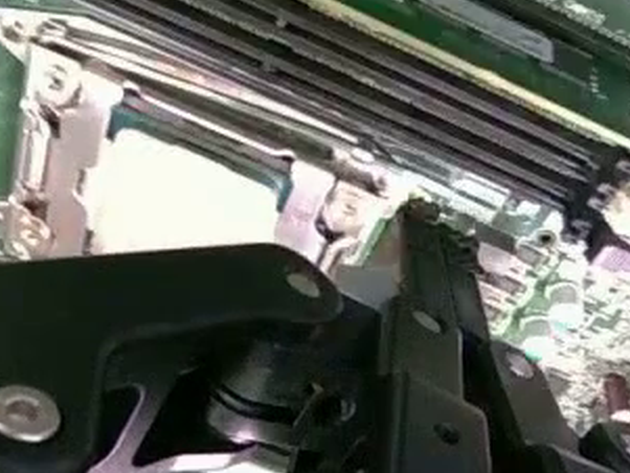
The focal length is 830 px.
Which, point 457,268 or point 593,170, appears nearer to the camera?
point 457,268

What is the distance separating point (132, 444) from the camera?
0.318ft

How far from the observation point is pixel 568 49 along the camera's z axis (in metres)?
0.152

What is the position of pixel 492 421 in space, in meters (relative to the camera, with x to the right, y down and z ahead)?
(0.024, 0.025, 0.111)

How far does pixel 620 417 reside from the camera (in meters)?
0.204

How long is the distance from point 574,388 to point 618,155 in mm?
78

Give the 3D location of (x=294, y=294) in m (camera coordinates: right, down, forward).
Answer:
(-0.003, 0.008, 0.111)

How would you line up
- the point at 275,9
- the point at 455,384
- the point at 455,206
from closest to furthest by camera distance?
the point at 455,384
the point at 275,9
the point at 455,206

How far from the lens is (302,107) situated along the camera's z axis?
18.2cm

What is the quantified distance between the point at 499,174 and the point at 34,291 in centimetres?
11.4

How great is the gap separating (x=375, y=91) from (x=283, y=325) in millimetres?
84

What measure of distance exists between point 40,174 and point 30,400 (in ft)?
0.447

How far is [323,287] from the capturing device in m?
0.118

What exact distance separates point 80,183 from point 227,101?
0.140 feet

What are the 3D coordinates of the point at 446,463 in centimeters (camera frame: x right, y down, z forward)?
(1.4, 2.3, 8.3)

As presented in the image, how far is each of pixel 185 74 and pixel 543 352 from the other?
0.355ft

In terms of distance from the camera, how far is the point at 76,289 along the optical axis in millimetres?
91

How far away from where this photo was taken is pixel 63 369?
80mm

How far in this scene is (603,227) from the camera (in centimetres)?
17.0

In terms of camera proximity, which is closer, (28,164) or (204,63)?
(204,63)

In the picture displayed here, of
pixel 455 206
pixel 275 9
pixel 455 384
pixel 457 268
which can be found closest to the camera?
pixel 455 384

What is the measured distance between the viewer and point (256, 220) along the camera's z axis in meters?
0.195

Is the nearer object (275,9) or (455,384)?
(455,384)
